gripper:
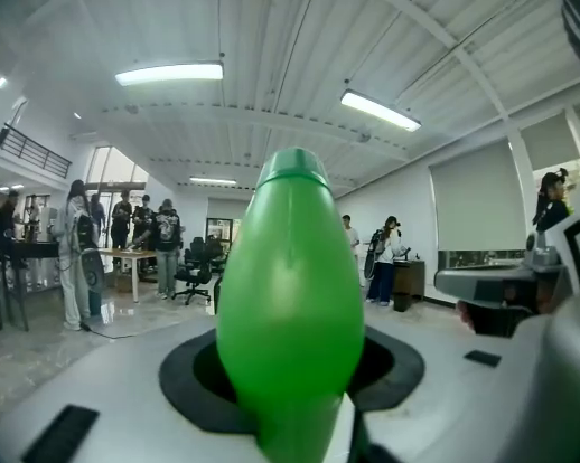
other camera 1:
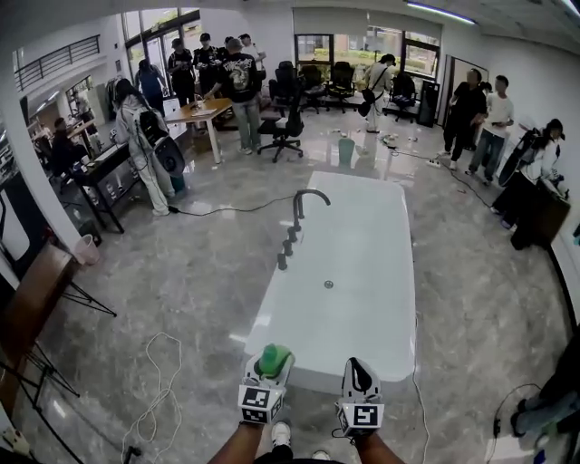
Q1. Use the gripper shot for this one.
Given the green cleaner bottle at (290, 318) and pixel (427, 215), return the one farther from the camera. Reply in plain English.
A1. Looks like pixel (427, 215).

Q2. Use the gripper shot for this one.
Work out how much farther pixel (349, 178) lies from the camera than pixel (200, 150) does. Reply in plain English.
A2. It's 1.4 m farther away.

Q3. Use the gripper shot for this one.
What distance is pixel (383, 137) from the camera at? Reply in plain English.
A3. It's roughly 2.6 m from the lens.

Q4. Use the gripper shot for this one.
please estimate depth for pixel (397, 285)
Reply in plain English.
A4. About 2.7 m.

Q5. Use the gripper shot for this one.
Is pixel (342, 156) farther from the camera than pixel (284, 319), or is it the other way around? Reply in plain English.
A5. Pixel (342, 156) is the more distant one.

